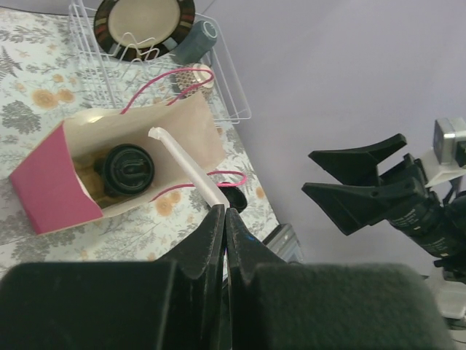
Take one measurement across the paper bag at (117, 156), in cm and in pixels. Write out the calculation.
Real size ≈ 32.4 cm
Opposite edges: (16, 190), (214, 124)
Size in pixels = √((214 − 16)² + (190 − 124)²) = 209 px
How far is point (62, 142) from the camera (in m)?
0.282
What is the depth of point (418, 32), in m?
0.615
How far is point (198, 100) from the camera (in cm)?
43.7
